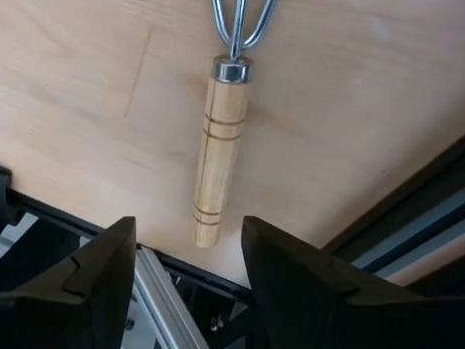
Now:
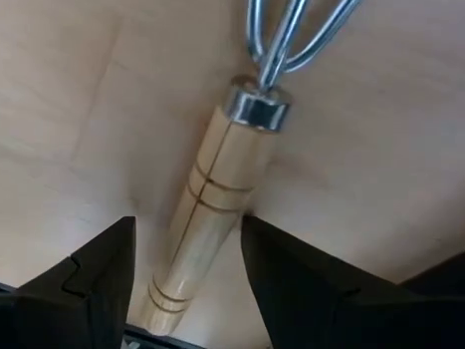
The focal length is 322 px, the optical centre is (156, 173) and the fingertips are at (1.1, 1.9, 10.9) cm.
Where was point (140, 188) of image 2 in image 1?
[174, 140]
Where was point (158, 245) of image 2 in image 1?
[192, 180]
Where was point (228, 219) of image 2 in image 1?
[229, 145]
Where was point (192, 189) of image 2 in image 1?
[204, 129]
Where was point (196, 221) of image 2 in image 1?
[210, 151]
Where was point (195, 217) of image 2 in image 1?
[209, 148]
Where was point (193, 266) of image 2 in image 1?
[216, 186]
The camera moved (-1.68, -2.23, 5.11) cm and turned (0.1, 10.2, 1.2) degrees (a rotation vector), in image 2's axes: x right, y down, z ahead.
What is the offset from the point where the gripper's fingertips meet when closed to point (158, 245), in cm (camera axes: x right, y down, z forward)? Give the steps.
Same point in image 1: (192, 180)
Lens distortion: small
Without the rotation = (192, 180) rotated by (-0.1, -10.2, -1.2) degrees = (135, 180)
Parallax in y = 180 - 245 = -65 px
Pixels from centre = 180 - 173 = 7 px
Depth = (focal length * move down - pixels from centre * move ahead) / parallax = (322 * (-2.23) - 7 * 5.11) / (-65) = (-718.06 - 35.77) / (-65) = -753.83 / (-65) = 11.6 cm
Right of the camera = (x - centre x) * depth / focal length = (158 - 156) * 11.6 / 322 = 0.1 cm
Down from the camera = (y - centre y) * depth / focal length = (245 - 173) * 11.6 / 322 = 2.6 cm
Offset = (right, down, depth) - fingertips = (0.1, 2.6, 11.6) - (1.1, 1.9, 10.9) = (-1.0, 0.7, 0.7) cm
If I closed now, would that point be between the fingertips? yes
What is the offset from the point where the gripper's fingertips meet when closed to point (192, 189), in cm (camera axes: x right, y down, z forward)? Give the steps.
Same point in image 1: (204, 129)
Lens distortion: small
Without the rotation = (204, 129) rotated by (-0.1, -10.2, -1.2) degrees = (145, 130)
Parallax in y = 130 - 189 = -59 px
Pixels from centre = 130 - 173 = -43 px
Depth = (focal length * move down - pixels from centre * move ahead) / parallax = (322 * (-2.23) - (-43) * 5.11) / (-59) = (-718.06 - (-219.73)) / (-59) = -498.33 / (-59) = 8.4 cm
Right of the camera = (x - centre x) * depth / focal length = (192 - 156) * 8.4 / 322 = 0.9 cm
Down from the camera = (y - centre y) * depth / focal length = (189 - 173) * 8.4 / 322 = 0.4 cm
Offset = (right, down, depth) - fingertips = (0.9, 0.4, 8.4) - (1.1, 1.9, 10.9) = (-0.2, -1.5, -2.5) cm
If I closed now, would that point be between the fingertips? no
